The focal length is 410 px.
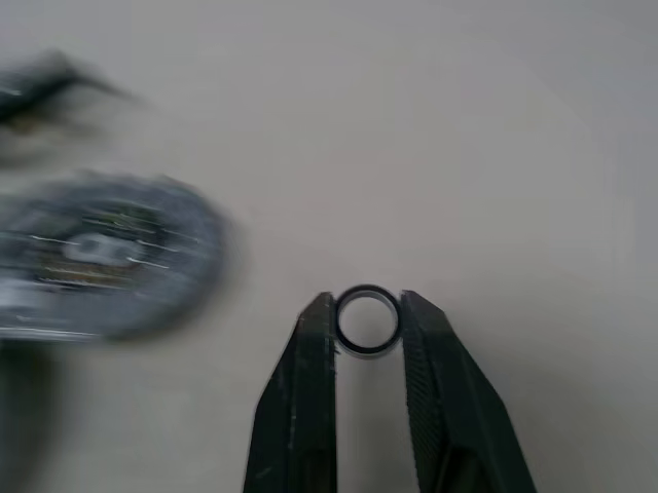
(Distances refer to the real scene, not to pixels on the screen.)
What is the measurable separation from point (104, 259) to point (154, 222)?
0.83 inches

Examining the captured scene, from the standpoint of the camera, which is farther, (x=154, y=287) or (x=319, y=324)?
(x=154, y=287)

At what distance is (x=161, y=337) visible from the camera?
0.122 meters

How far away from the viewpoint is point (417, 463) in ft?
0.246

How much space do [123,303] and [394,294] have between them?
0.082 m

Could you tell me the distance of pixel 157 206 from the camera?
0.151 meters

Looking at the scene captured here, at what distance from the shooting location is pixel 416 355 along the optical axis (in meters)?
0.080

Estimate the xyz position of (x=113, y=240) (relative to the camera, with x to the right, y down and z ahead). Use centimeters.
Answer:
(-7.3, -0.2, 14.0)

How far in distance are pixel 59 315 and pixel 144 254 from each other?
3.1 cm

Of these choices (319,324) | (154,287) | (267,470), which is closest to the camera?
(267,470)

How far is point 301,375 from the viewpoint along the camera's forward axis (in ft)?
0.233

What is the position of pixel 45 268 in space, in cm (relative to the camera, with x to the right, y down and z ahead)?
(-9.0, 0.7, 13.1)

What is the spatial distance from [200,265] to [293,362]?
2.79 inches

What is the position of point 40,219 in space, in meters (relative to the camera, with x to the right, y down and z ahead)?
(-0.103, -0.010, 0.146)

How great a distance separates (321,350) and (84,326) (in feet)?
0.266

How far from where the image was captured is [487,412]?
0.214 feet

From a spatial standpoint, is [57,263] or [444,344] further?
[57,263]

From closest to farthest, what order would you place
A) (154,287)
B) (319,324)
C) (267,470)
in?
(267,470) < (319,324) < (154,287)

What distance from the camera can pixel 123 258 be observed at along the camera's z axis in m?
0.135

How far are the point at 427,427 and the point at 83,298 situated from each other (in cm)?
10.7

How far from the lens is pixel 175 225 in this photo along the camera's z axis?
145mm

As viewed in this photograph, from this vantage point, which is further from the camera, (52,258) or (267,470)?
(52,258)

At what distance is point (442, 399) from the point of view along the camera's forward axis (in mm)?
67
